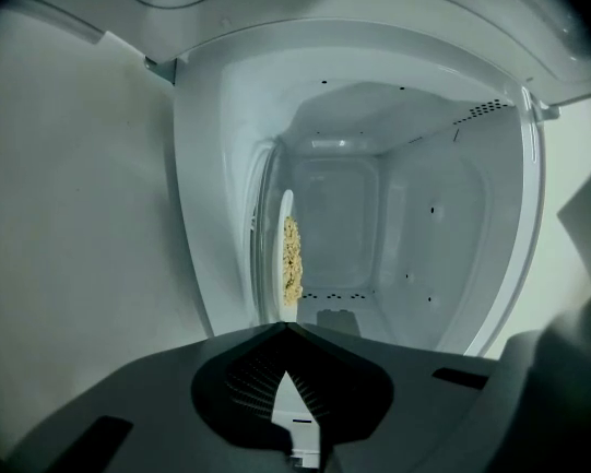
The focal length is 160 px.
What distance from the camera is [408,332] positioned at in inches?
8.25

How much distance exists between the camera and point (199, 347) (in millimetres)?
63

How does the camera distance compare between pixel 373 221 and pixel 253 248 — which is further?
pixel 373 221

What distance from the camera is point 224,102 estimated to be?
0.063m

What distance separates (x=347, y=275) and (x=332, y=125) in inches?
11.15

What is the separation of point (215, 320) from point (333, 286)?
0.296 meters

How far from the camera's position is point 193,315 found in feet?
0.331

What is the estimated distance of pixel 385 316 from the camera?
28.0 centimetres

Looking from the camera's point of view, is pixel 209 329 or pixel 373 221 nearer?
pixel 209 329

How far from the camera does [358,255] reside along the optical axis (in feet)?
1.086

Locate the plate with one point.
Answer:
[283, 236]

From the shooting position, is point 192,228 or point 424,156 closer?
point 192,228

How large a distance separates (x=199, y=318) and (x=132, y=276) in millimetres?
63

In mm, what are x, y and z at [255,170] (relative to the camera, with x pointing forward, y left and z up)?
(115, 29, 48)

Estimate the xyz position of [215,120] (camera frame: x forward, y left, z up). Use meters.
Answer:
(0.063, 0.036, 0.055)

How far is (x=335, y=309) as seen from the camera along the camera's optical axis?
0.995ft

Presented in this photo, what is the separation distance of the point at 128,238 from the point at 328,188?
29.1 cm

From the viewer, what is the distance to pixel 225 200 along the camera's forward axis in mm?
77
